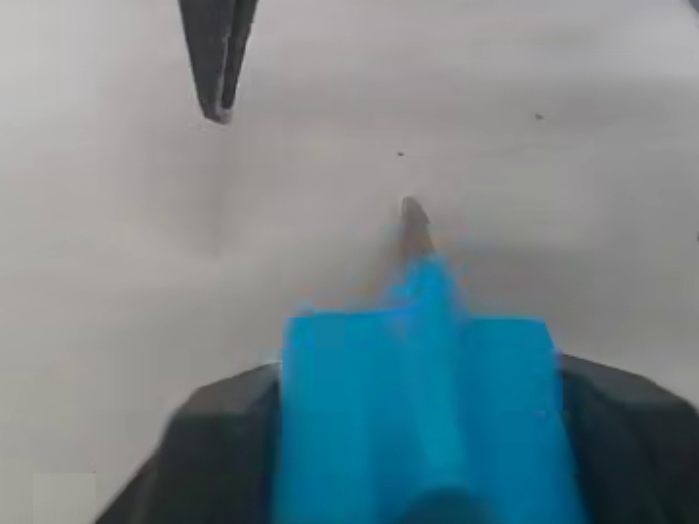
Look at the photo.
Need depth of point (384, 464) from the camera.
Answer: About 0.076 m
How much depth separates point (645, 505) from point (119, 226)?
Answer: About 0.066 m
Looking at this photo, what's the depth of point (150, 191)?
Answer: About 0.138 m
Point (466, 117) and point (18, 359): which is further from the camera?
Answer: Point (466, 117)
Say the depth of point (164, 359).
Answer: About 0.113 m
